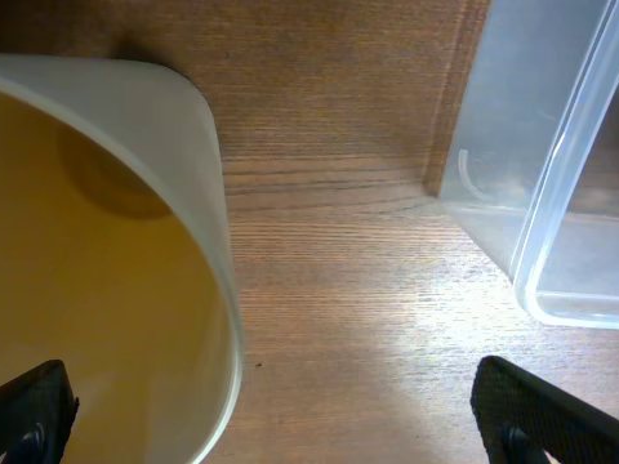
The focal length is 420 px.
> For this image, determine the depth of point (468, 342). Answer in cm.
About 30.5 cm from the camera.
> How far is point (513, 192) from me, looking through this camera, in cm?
Roughly 16.3 cm.
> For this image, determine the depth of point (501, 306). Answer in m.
Approximately 0.296 m.
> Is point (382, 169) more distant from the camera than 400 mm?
no
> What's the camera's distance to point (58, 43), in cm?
About 18.7 cm from the camera.
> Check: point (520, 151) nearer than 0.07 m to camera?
no
